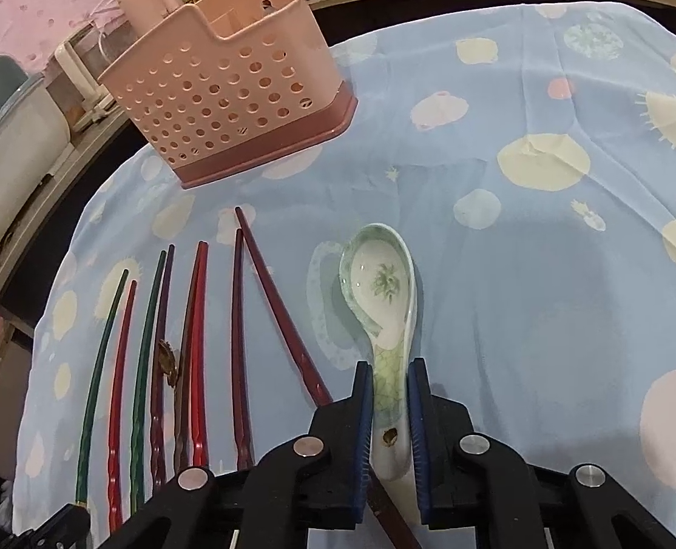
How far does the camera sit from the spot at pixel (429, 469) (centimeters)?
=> It's about 7cm away.
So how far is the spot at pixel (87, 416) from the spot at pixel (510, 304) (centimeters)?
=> The distance is about 29cm.
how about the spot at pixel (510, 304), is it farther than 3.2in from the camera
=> yep
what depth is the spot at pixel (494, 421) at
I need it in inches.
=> 5in from the camera.
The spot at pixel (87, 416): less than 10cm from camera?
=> nope
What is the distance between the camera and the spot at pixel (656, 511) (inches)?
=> Depth: 3in.
